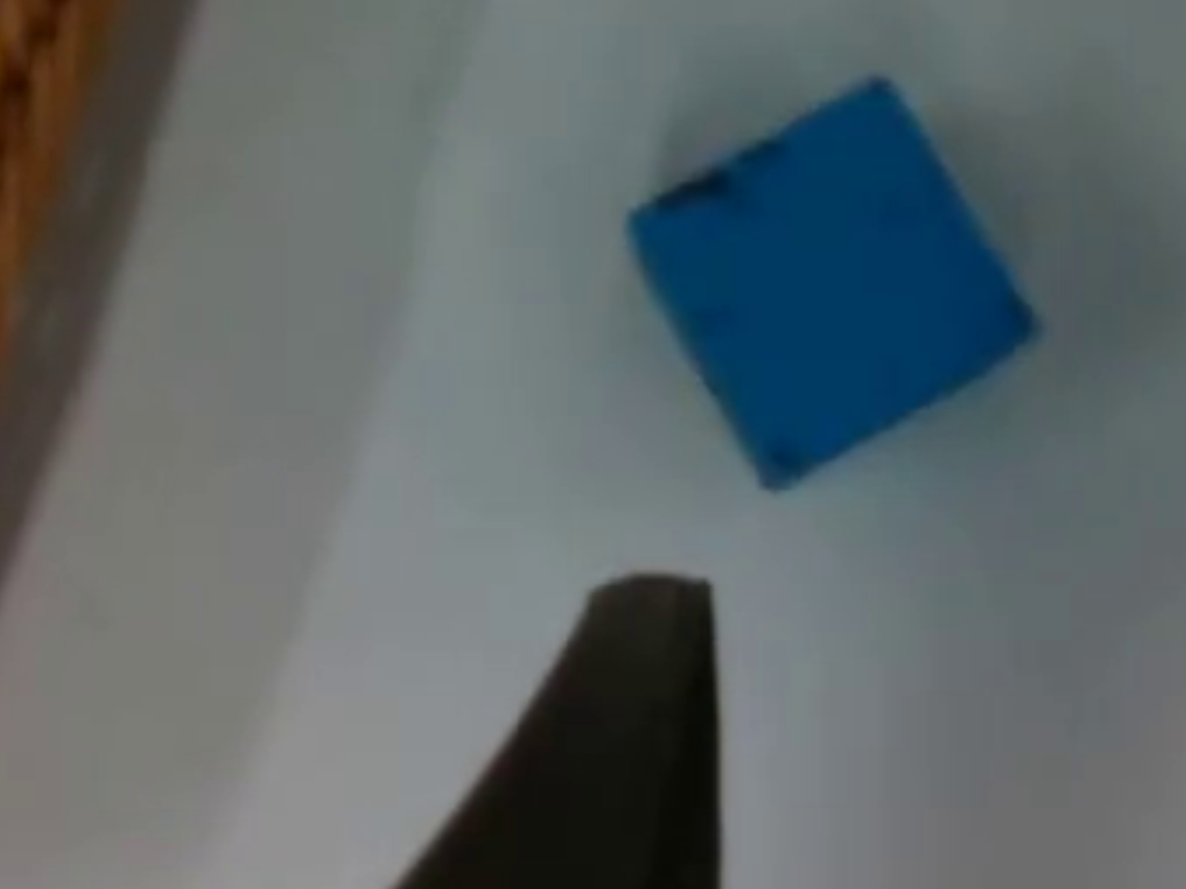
| the blue cube located at (830, 278) camera distance | 34.1 cm |
| the blue cube located at (830, 278) width (real) | 5.0 cm |
